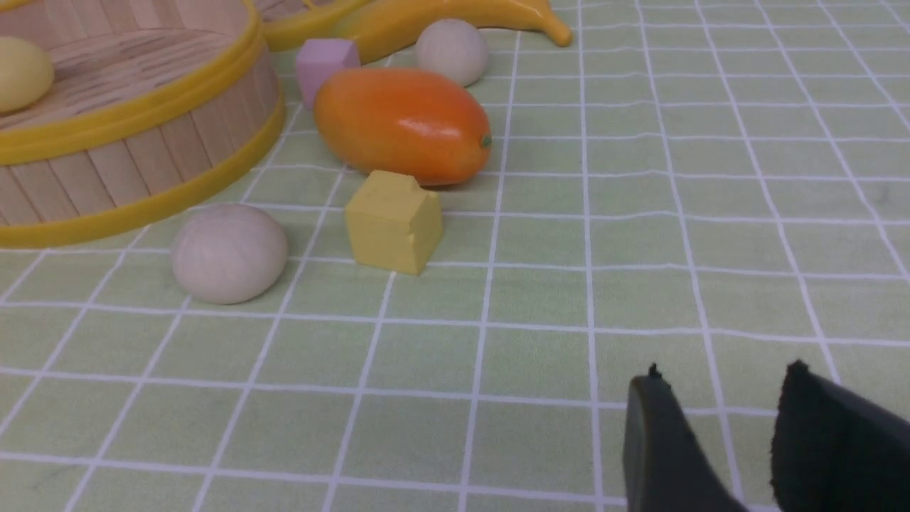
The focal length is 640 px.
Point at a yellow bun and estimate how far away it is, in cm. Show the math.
Position in the image: (26, 65)
Edges: (27, 41), (27, 106)
Apparent size = 106 - 41 = 65 px
Physical size: about 4.0 cm
Distance from the camera = focal length * physical size / apparent size = 640 * 4.0 / 65 = 39.4 cm
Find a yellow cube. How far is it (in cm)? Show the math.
Position in the image: (393, 210)
Edges: (384, 268), (403, 175)
Apparent size = sqrt((403 - 384)^2 + (268 - 175)^2) = 95 px
Physical size: about 4.7 cm
Distance from the camera = focal length * physical size / apparent size = 640 * 4.7 / 95 = 31.7 cm
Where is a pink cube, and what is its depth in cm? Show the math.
Position in the image: (327, 55)
Edges: (299, 83), (348, 40)
Apparent size = sqrt((348 - 299)^2 + (83 - 40)^2) = 65 px
Physical size: about 4.3 cm
Distance from the camera = focal length * physical size / apparent size = 640 * 4.3 / 65 = 42.3 cm
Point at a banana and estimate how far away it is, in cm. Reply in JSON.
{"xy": [384, 27], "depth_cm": 48.6}
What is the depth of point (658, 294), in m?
0.300
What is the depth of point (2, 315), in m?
0.318
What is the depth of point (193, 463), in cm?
25.2
